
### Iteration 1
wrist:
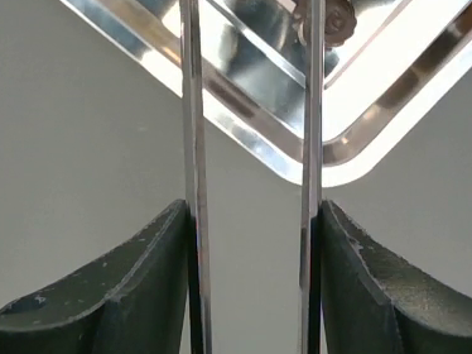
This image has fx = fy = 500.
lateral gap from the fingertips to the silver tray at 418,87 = right by 8 cm
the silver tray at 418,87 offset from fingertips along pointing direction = 10 cm

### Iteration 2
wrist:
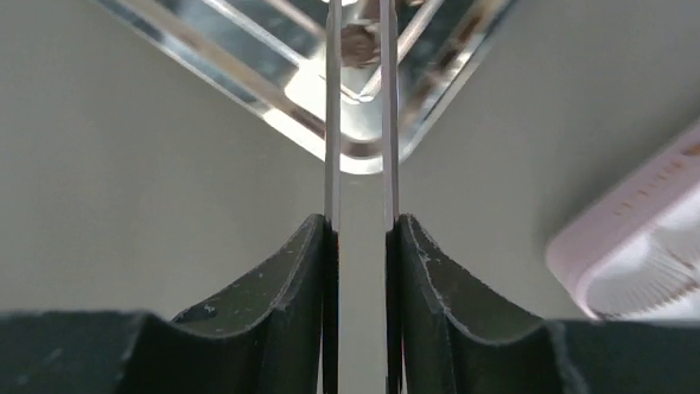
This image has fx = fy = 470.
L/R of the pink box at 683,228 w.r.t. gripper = right
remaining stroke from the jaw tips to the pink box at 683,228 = 8 cm

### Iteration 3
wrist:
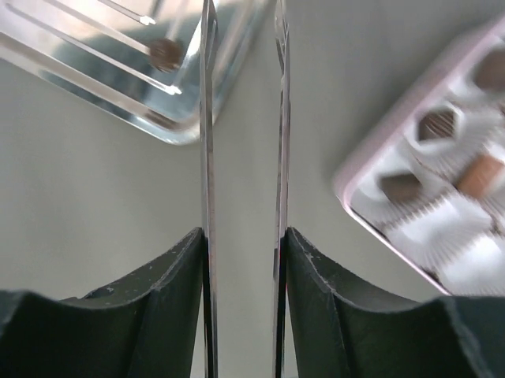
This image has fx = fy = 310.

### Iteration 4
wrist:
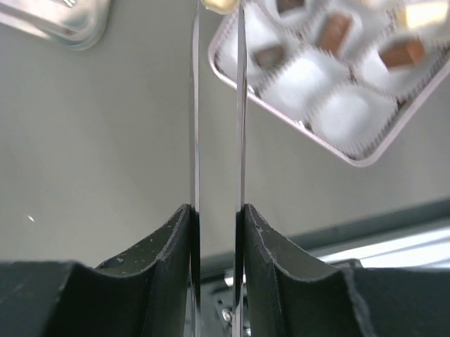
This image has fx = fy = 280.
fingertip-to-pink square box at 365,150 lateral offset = right by 14 cm

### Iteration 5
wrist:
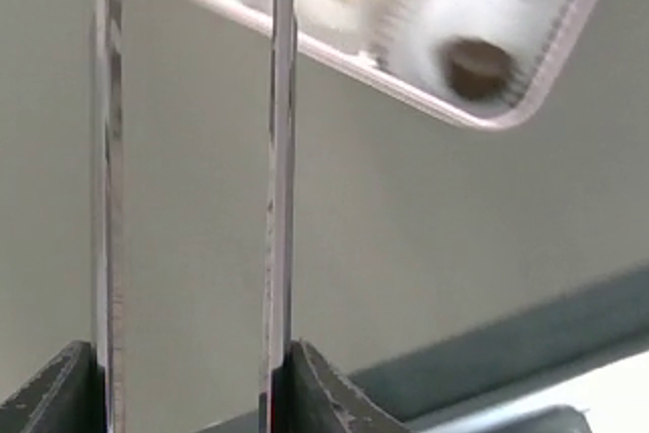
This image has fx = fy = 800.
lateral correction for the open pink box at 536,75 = right
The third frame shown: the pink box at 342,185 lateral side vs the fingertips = right
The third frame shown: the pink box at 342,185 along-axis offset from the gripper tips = 9 cm
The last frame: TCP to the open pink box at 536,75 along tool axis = 18 cm
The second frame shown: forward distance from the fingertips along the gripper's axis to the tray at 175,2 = 18 cm
